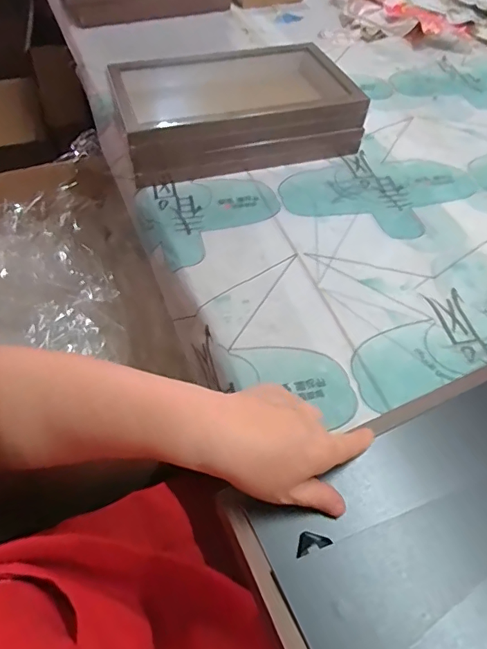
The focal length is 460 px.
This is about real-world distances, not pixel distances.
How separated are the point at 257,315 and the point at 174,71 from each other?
460mm

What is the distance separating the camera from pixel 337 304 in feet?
1.77

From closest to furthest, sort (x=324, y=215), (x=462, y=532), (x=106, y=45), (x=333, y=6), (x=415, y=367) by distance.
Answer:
1. (x=462, y=532)
2. (x=415, y=367)
3. (x=324, y=215)
4. (x=106, y=45)
5. (x=333, y=6)

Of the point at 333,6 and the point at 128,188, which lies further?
the point at 333,6

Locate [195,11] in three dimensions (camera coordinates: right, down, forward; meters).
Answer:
(-0.115, -0.749, 1.053)

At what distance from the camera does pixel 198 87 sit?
0.75m

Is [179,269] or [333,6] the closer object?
[179,269]

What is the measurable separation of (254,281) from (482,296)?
0.27 m

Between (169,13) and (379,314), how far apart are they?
0.93 metres

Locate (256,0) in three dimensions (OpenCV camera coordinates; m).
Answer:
(0.031, -0.784, 1.069)

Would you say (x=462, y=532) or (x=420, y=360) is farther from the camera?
(x=420, y=360)

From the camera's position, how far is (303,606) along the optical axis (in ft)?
1.07

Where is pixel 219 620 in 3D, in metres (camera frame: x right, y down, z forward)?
(-0.023, 0.267, 0.444)

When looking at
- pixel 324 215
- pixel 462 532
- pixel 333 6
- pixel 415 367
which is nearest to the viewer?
pixel 462 532

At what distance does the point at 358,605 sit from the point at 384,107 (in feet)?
2.56

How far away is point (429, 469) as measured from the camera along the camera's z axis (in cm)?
38.2

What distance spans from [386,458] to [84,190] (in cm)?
67.6

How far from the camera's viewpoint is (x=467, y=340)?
1.701ft

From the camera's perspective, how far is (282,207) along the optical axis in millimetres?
632

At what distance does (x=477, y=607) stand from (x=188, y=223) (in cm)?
48.2

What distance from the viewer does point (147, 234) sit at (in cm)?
62.6

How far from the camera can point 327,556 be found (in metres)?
0.34

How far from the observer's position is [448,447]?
1.288 ft
